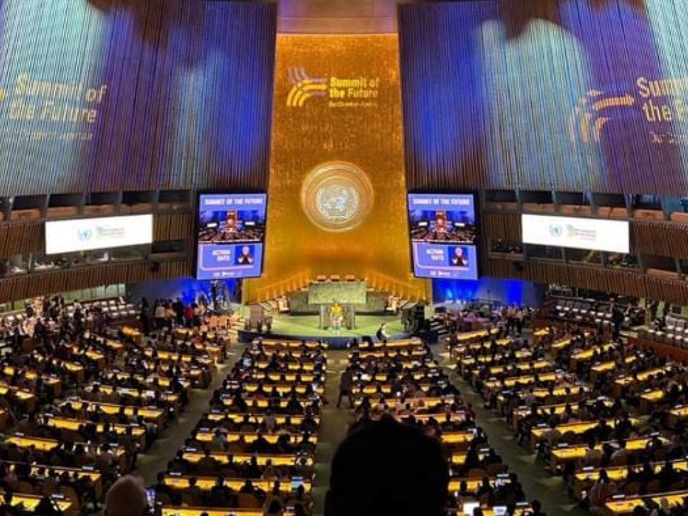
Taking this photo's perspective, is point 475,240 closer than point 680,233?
No

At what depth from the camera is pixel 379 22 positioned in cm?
2705

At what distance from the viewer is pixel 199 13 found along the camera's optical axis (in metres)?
23.2

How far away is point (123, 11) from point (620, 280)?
15.6m

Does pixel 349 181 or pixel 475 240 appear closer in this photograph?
pixel 475 240

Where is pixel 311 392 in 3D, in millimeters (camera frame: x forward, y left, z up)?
(19109, 779, -3191)

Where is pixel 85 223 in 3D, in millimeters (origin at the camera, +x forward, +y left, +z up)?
(23070, 7373, 987)

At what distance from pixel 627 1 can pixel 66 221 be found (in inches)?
614

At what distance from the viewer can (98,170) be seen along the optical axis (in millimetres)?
22452

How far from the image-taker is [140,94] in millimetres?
22640

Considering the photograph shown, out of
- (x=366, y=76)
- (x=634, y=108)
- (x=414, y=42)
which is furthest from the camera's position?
(x=366, y=76)

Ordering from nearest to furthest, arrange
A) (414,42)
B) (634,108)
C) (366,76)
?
(634,108)
(414,42)
(366,76)

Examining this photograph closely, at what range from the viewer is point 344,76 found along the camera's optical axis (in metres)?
28.7

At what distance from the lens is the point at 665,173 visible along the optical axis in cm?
1933

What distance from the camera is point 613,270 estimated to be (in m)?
23.1

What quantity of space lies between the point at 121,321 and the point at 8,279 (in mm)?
6000

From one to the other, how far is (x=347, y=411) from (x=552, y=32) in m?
11.4

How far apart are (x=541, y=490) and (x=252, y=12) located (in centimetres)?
1611

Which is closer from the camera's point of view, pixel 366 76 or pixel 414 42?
pixel 414 42

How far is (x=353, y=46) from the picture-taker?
28.5 metres

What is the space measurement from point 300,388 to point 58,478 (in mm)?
7927

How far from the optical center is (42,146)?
2038cm

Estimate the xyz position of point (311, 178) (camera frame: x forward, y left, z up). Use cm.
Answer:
(3011, 122, 295)
